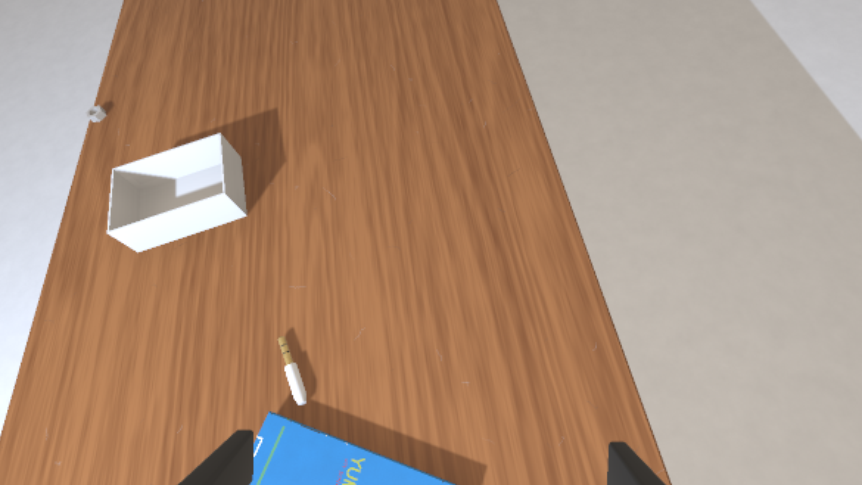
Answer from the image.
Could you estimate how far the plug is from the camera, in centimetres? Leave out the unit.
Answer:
41.7
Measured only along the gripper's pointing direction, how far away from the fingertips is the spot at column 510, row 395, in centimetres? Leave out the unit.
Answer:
28.0
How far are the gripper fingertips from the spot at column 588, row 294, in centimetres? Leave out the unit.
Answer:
34.5
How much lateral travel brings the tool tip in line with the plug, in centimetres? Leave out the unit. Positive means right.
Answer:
-12.8
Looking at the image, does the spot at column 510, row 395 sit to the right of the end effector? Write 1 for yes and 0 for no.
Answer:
1
